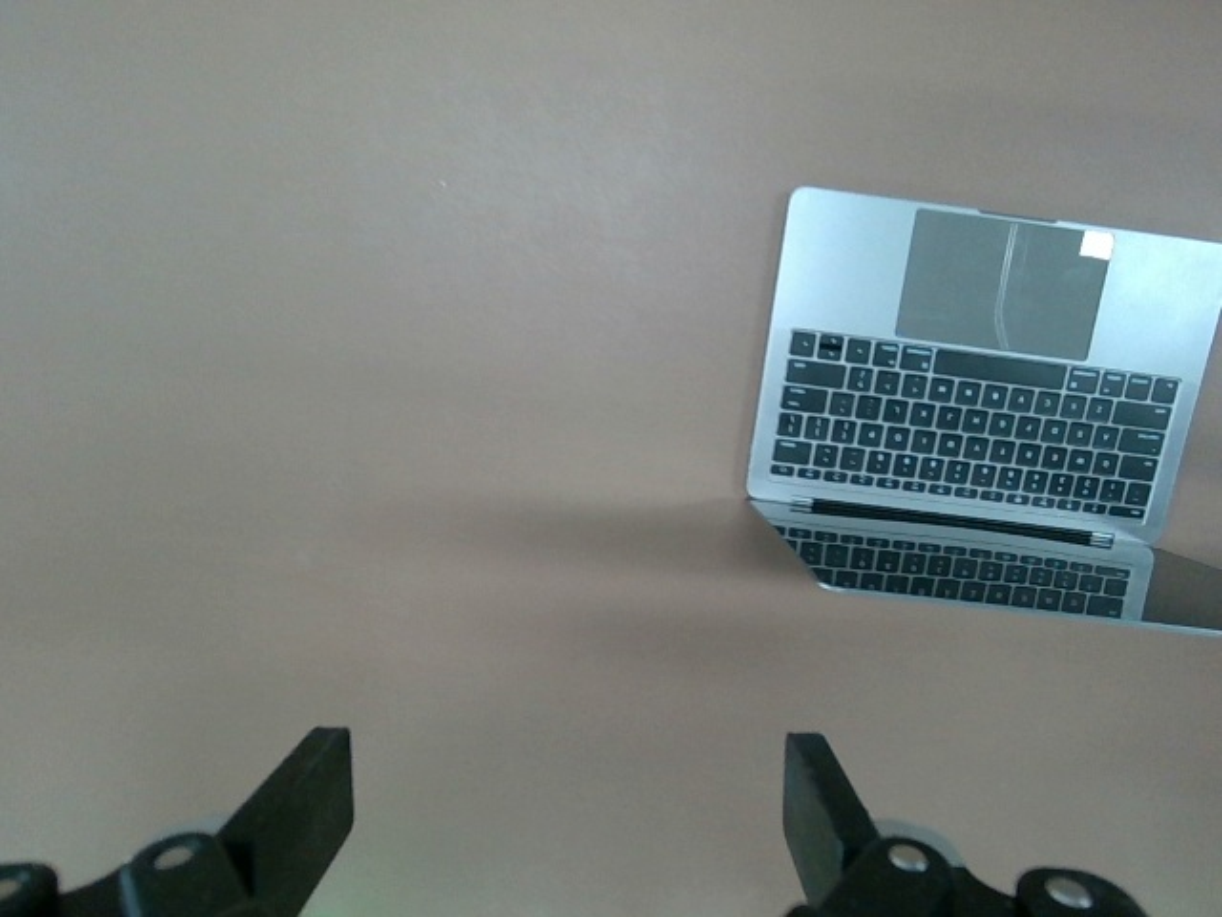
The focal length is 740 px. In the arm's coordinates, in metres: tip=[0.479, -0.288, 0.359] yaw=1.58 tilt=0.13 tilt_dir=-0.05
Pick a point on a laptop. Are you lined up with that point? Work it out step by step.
Laptop: pixel (974, 409)
Spot straight below the gripper: (605, 445)
Offset right in the image ≈ 0.255 m
Offset up in the image ≈ 0.020 m
Image right, in the arm's axes = (cos(yaw), sin(yaw)) = (cos(1.58), sin(1.58)) = (-0.009, 1.000)
Image up, in the arm's axes = (-sin(yaw), cos(yaw)) = (-1.000, -0.009)
Move = offset right · image right + offset up · image up = 0.255 · (-0.009, 1.000) + 0.020 · (-1.000, -0.009) = (-0.022, 0.255) m
Goal = tip + move = (0.479, -0.288) + (-0.022, 0.255) = (0.457, -0.033) m
Length of the move = √((-0.022)² + 0.255²) = 0.256 m
Lined up (within 0.02 m)? 0.256 ≥ 0.02, so no
